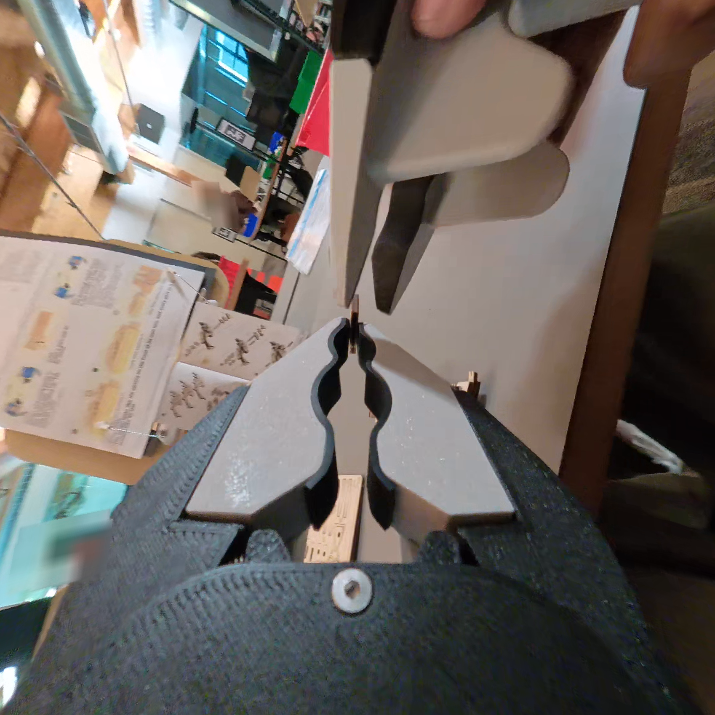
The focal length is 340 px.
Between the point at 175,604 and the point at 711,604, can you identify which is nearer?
the point at 175,604

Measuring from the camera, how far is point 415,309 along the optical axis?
26.2 centimetres

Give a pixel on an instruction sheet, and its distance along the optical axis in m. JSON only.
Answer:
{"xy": [63, 340], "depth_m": 0.491}

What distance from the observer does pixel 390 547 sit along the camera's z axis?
8.06 inches

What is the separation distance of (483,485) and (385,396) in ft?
0.122

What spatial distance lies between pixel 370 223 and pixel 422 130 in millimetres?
28

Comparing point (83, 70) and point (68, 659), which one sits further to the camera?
point (83, 70)

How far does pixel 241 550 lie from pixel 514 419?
13.4 centimetres

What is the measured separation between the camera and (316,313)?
497 millimetres

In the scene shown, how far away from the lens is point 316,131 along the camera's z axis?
1.260ft

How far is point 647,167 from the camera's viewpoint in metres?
0.148

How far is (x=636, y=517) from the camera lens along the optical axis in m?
0.266

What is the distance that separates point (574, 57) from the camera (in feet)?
0.360

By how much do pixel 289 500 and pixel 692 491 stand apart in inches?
18.01

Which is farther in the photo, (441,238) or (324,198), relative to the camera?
(324,198)

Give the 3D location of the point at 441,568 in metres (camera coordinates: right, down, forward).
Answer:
(0.013, 0.033, 0.053)

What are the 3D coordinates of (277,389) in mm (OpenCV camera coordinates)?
(-23, 9, 96)

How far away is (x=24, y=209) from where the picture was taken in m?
4.371
